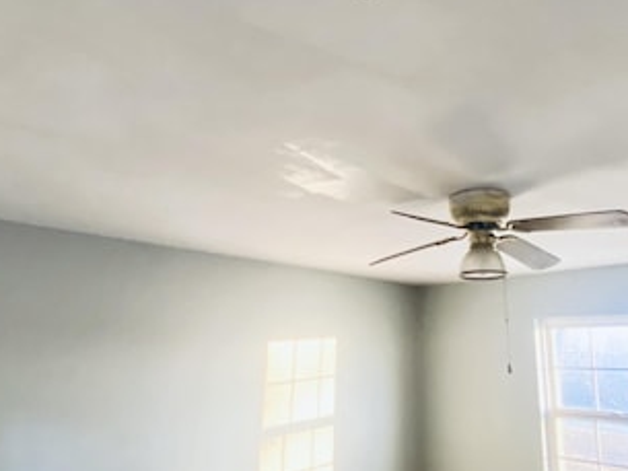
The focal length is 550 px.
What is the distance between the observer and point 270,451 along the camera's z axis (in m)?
3.99

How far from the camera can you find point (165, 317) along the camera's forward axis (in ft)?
11.7

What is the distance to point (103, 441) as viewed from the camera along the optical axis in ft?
10.6

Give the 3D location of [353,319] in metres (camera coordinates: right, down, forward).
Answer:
(0.34, 0.72, 4.70)

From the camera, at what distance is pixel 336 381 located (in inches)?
178

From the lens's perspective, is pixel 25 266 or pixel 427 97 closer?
pixel 427 97

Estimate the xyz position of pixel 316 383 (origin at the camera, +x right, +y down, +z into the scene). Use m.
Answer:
(0.02, 1.18, 4.38)

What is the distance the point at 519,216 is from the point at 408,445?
301 cm

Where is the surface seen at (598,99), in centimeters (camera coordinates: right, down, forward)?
(79, -38, 151)

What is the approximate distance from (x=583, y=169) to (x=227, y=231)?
1.89m

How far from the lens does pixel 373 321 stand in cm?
485

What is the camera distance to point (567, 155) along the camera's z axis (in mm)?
1896

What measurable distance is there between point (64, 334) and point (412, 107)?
8.16 ft

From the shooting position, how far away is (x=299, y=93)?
59.6 inches

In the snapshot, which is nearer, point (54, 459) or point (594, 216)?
point (594, 216)

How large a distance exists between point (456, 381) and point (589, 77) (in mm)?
3878

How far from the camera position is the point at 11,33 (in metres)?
1.32

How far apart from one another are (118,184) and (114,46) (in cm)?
111

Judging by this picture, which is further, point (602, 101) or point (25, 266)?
point (25, 266)

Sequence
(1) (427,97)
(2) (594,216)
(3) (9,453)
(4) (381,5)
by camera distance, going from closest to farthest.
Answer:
(4) (381,5) → (1) (427,97) → (2) (594,216) → (3) (9,453)

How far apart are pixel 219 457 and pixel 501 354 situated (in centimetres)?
240

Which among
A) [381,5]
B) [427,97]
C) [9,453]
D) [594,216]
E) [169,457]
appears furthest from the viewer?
[169,457]

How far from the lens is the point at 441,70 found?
1.39 m
